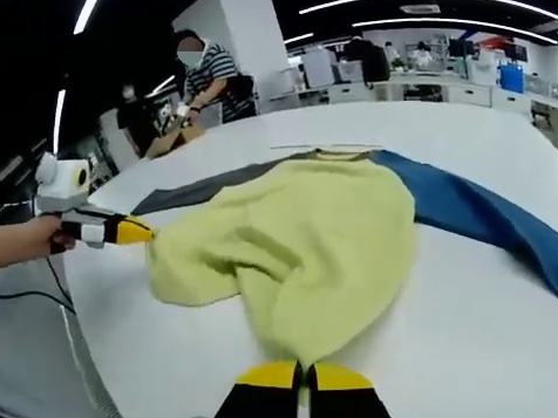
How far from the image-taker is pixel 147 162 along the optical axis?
137.9 cm

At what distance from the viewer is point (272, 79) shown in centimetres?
274.8

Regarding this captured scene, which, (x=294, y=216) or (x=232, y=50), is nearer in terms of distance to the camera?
(x=294, y=216)

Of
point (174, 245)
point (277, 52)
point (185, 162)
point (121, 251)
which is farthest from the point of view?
point (277, 52)

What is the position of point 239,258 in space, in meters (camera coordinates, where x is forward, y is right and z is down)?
(0.250, -0.041, 0.050)

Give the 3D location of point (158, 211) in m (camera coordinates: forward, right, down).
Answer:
(0.502, -0.264, -0.002)

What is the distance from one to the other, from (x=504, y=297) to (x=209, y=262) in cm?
29.0

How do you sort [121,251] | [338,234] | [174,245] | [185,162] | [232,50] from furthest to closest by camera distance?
[232,50]
[185,162]
[121,251]
[174,245]
[338,234]

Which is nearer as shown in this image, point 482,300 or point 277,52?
point 482,300

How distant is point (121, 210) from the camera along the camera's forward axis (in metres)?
0.65

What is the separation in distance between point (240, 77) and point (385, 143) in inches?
52.35

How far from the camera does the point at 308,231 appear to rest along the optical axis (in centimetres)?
26.0

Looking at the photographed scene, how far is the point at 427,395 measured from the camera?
0.10 meters

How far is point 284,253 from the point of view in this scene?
0.24 m

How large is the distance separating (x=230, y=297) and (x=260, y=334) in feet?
0.19

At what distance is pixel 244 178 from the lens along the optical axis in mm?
482

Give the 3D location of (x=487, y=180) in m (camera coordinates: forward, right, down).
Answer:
(0.266, 0.297, -0.054)

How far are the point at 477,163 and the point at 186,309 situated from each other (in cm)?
47.1

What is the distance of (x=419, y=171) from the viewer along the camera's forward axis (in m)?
0.33

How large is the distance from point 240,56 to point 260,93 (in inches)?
20.48

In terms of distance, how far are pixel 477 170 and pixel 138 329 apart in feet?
1.67

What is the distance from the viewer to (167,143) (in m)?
1.31

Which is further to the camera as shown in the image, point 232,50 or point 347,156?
point 232,50
